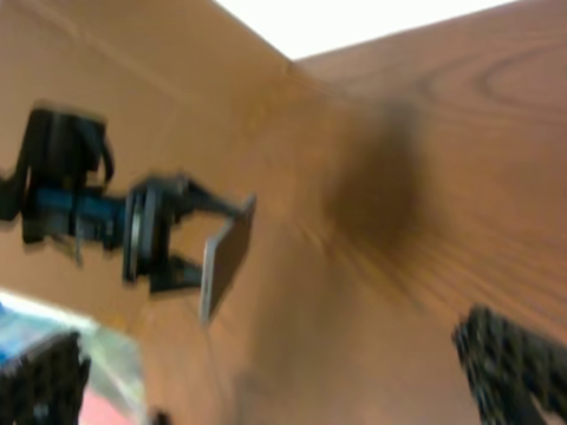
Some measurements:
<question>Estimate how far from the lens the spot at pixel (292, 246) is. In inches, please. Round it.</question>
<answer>The distance from the camera to the spot at pixel (292, 246) is 22 inches.</answer>
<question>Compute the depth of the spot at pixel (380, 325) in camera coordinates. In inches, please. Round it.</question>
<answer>The distance from the camera to the spot at pixel (380, 325) is 15 inches.</answer>
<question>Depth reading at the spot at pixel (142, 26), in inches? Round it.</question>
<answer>The camera is separated from the spot at pixel (142, 26) by 31 inches.</answer>
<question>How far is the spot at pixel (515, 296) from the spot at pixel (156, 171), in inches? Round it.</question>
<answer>In the real scene, the spot at pixel (515, 296) and the spot at pixel (156, 171) are separated by 30 inches, point to point.</answer>
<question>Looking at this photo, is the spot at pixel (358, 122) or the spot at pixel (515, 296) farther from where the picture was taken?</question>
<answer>Between the spot at pixel (358, 122) and the spot at pixel (515, 296), the one lying at greater depth is the spot at pixel (358, 122).</answer>
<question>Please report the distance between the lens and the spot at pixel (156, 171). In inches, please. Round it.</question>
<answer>The scene depth at the spot at pixel (156, 171) is 35 inches.</answer>
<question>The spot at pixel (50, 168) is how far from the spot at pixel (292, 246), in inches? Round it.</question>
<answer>Taking depth into account, the spot at pixel (292, 246) and the spot at pixel (50, 168) are 13 inches apart.</answer>
